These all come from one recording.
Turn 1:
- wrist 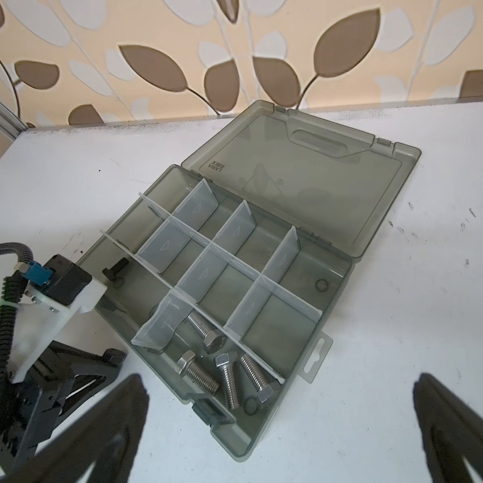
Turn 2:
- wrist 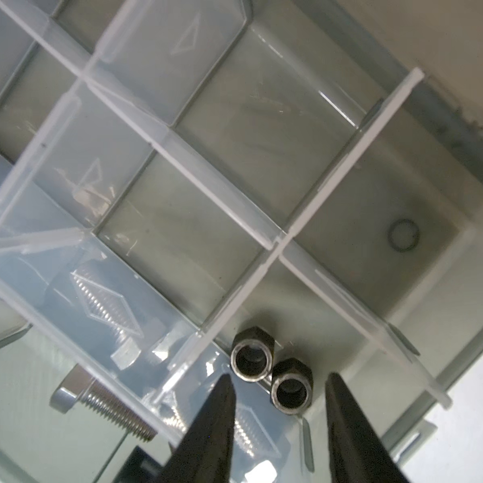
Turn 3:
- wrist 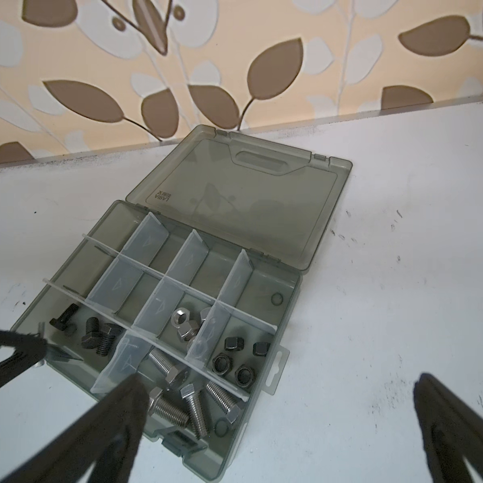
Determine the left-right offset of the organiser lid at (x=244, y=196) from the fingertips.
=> 52 mm to the left
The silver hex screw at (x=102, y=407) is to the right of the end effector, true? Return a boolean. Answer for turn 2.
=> false
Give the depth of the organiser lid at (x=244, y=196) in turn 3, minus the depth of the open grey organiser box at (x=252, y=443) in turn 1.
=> 205 mm
